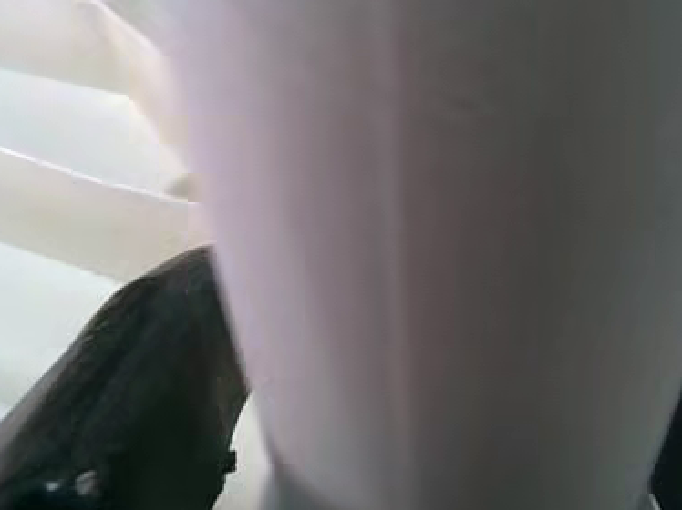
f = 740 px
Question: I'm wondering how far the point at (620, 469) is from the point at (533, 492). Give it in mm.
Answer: 15

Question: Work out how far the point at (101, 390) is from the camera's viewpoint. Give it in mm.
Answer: 64

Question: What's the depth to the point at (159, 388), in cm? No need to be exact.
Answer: 7

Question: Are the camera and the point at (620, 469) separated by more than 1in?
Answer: Yep.

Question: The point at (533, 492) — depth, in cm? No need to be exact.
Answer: 6

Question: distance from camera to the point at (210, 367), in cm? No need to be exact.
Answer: 7

